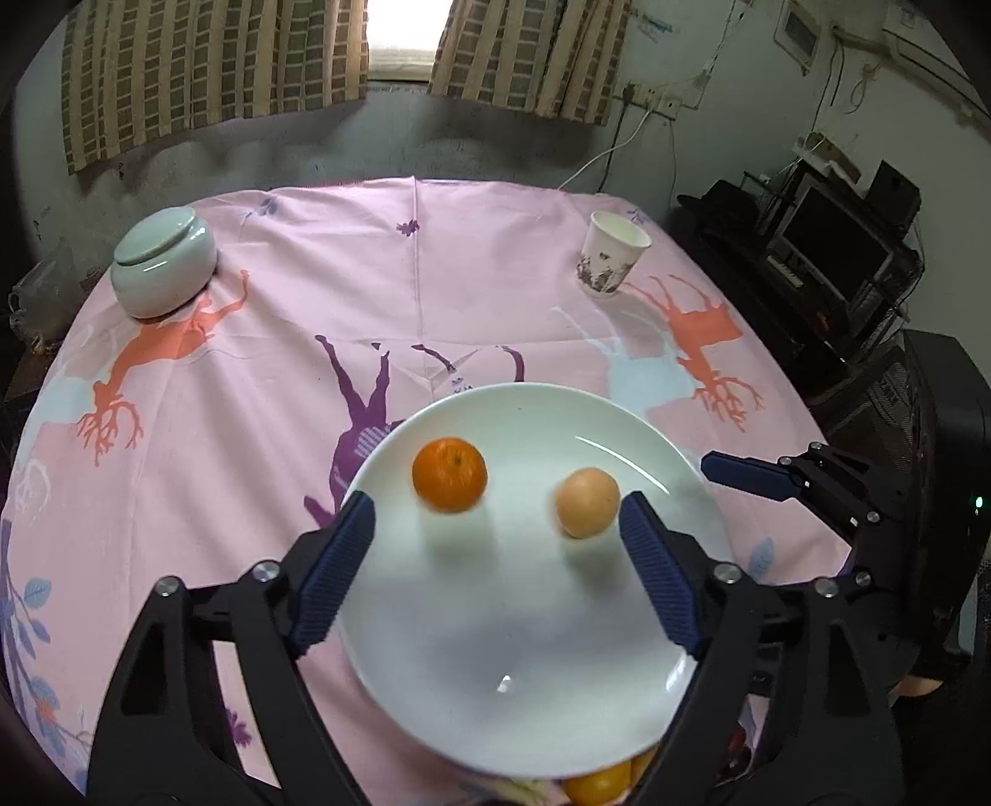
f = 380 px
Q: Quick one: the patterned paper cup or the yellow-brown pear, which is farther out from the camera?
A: The patterned paper cup.
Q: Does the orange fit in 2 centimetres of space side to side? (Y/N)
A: N.
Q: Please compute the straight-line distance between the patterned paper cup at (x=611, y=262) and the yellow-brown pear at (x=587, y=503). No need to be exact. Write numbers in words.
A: Twenty-seven centimetres.
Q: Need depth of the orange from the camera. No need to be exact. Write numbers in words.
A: Twenty-one centimetres.
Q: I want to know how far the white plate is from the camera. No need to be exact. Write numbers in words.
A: Seventeen centimetres.
